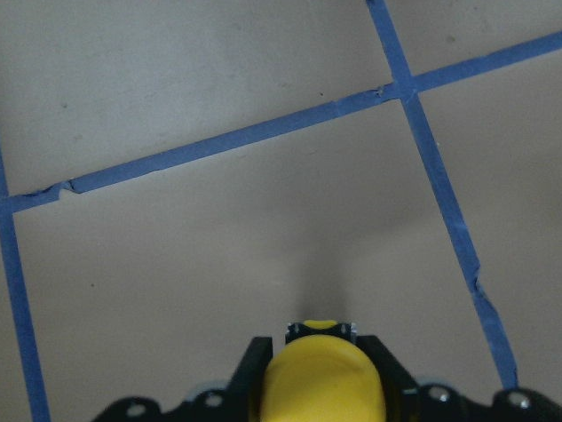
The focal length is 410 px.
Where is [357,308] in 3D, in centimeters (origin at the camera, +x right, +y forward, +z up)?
(4.0, 21.5, -5.1)

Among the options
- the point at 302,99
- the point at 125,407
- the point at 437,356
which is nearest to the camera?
the point at 125,407

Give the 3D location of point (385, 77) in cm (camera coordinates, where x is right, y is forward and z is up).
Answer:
(5.9, 23.2, 7.5)

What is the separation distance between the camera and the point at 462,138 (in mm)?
223

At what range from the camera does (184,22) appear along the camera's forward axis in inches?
9.75

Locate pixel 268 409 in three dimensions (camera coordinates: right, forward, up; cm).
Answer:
(-0.4, 12.5, -6.0)

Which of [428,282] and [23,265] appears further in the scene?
[23,265]

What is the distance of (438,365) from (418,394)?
110 millimetres

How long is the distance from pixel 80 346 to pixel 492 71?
27.2 cm

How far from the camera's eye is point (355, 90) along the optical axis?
0.762 feet

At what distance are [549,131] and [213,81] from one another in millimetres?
187

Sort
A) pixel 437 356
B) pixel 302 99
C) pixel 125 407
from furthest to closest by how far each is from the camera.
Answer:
pixel 302 99 → pixel 437 356 → pixel 125 407

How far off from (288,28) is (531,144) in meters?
0.149

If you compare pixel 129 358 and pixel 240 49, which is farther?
pixel 240 49

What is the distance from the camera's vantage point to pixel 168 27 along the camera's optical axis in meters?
0.248

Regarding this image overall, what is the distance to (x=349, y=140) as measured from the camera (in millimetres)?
228

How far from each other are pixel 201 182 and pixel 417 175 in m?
0.118

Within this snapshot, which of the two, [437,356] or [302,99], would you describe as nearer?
[437,356]

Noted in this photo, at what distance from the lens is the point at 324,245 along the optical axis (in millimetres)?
221

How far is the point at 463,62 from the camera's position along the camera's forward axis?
9.02 inches

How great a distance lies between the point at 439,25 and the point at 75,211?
0.233 metres

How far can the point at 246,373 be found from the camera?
12.8cm

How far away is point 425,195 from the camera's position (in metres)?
0.220
